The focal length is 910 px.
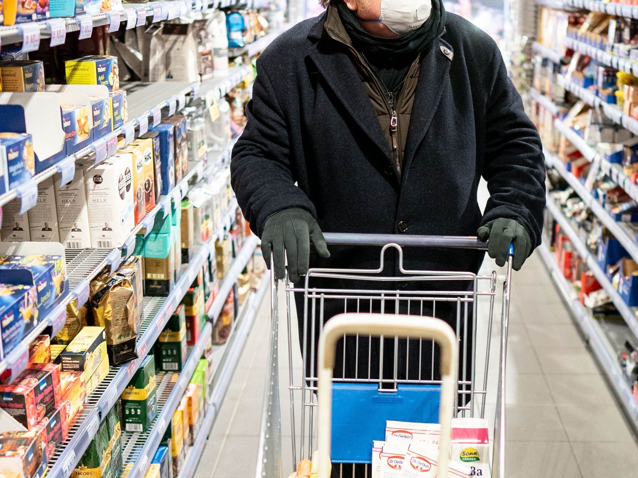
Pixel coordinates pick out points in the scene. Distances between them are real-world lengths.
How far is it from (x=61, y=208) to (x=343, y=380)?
1.25 meters

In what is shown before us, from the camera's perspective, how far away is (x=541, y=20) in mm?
8315

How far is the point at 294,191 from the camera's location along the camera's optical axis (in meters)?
2.38

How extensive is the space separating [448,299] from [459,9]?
1030cm

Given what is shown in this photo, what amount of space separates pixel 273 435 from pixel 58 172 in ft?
2.97

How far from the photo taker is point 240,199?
248cm

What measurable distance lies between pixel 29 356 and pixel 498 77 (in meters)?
1.52

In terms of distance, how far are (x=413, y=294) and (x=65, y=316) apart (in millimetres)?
1014

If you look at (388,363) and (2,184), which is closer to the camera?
(2,184)

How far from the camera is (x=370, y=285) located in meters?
2.51

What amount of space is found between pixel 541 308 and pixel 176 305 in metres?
3.21

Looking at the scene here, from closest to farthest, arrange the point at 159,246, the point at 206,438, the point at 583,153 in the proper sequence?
1. the point at 159,246
2. the point at 206,438
3. the point at 583,153

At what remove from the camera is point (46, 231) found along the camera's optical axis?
299 cm

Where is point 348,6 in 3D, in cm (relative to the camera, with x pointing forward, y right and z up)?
(255, 8, 65)

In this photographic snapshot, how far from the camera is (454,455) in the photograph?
1.93 metres

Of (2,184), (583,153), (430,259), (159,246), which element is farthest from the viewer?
(583,153)

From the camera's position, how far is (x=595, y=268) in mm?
5486

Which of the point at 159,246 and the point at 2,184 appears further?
the point at 159,246

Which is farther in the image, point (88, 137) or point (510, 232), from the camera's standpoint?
point (88, 137)

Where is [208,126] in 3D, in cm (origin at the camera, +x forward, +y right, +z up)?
(514, -60, 62)

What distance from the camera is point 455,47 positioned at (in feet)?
8.49

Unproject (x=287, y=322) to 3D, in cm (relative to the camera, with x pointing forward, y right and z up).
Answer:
(225, -8, -20)

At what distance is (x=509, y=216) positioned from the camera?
7.70 feet
